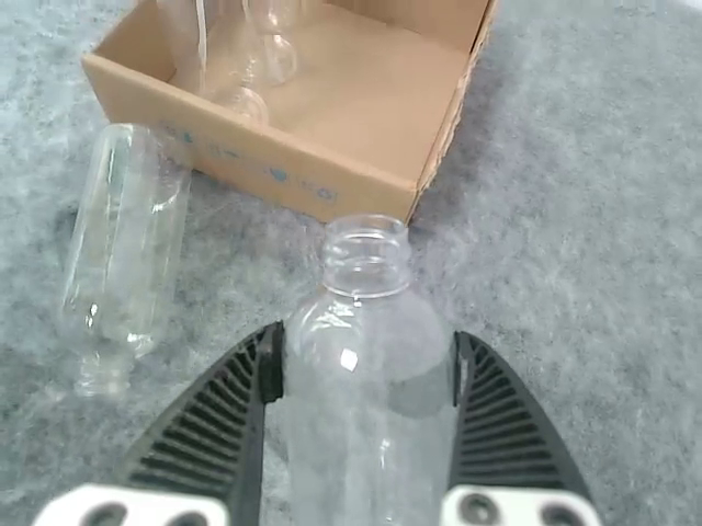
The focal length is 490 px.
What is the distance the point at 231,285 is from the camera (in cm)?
23.7

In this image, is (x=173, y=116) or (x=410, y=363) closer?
(x=410, y=363)

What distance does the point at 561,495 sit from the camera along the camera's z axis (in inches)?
3.01

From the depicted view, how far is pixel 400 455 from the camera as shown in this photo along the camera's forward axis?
0.13 m

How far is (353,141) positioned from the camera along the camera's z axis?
0.927 ft

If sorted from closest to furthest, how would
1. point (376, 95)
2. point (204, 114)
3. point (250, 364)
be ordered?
point (250, 364)
point (204, 114)
point (376, 95)

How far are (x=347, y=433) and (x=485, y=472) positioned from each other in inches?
2.15

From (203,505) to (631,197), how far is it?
0.28 metres

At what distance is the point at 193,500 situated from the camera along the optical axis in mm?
75

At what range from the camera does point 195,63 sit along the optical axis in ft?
0.89

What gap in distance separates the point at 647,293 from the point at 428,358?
0.17m

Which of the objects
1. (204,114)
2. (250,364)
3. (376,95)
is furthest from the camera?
(376,95)

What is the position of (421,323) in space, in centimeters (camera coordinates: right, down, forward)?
(1.7, 1.7, 13.9)

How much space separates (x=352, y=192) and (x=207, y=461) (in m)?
0.15

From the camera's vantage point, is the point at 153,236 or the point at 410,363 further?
the point at 153,236

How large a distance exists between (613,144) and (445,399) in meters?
0.23

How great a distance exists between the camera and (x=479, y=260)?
253 mm

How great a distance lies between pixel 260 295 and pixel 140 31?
0.15 meters

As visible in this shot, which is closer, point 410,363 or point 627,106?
point 410,363

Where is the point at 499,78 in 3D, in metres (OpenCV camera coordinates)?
(0.087, -0.116, 0.310)

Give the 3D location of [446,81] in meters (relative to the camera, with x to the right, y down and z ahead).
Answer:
(0.053, -0.113, 0.307)

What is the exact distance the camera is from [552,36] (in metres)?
0.33

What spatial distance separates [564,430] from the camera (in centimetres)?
21.9
